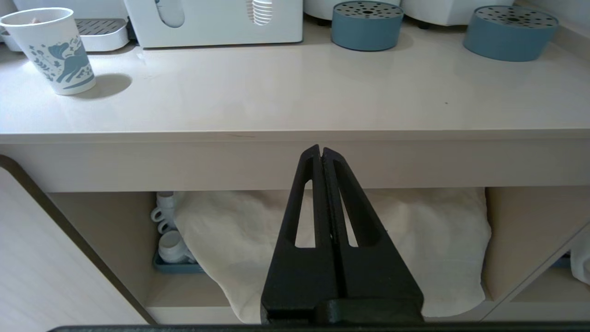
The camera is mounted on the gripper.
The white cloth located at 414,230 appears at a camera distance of 622 mm.
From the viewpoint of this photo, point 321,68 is 449 mm away.
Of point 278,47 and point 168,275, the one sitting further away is point 168,275.
